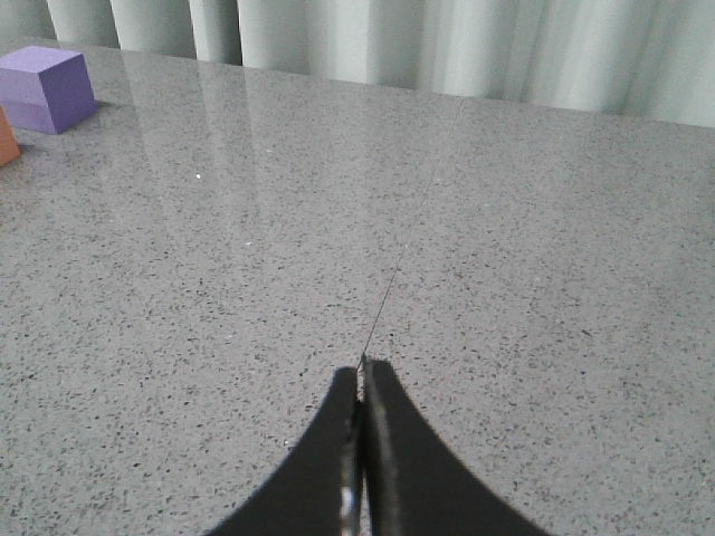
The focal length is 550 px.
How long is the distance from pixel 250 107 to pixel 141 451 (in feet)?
1.362

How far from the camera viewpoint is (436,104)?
613 millimetres

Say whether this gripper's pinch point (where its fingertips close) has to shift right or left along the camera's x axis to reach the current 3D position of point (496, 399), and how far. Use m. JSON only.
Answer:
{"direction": "right", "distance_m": 0.073}

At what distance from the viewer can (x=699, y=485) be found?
0.256 m

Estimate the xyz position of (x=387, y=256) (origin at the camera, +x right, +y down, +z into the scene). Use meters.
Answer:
(0.024, 0.001, 0.390)

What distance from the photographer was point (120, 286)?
35.6cm

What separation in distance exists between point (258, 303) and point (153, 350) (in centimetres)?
6.7

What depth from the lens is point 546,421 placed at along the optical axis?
282 mm

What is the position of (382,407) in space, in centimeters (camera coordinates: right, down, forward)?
(0.5, 2.6, 9.3)

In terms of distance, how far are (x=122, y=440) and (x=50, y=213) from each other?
8.95 inches

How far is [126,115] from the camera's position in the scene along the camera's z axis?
565 millimetres

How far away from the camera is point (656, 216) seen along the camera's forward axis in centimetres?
44.1

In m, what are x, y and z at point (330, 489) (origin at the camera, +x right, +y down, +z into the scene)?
(-0.003, 0.030, 0.071)

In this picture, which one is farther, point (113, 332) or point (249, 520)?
point (113, 332)

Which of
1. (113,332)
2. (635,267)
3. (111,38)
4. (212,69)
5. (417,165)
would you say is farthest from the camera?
(111,38)

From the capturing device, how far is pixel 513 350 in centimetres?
32.1

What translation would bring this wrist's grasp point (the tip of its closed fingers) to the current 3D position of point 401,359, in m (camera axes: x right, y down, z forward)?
(0.024, 0.027, 0.196)

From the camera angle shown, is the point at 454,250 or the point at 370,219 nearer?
the point at 454,250

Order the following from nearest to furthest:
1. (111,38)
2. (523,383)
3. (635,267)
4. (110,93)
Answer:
1. (523,383)
2. (635,267)
3. (110,93)
4. (111,38)

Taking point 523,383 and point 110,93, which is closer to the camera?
point 523,383

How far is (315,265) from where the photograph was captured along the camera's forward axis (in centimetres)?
37.8

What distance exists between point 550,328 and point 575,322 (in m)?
0.019

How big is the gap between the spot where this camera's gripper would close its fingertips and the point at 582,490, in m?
0.186

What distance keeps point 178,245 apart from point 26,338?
0.112 meters

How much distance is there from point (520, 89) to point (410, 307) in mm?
421

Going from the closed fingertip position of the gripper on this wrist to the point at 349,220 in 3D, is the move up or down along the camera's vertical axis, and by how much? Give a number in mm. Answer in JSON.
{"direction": "up", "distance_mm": 59}

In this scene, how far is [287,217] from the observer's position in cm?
42.5
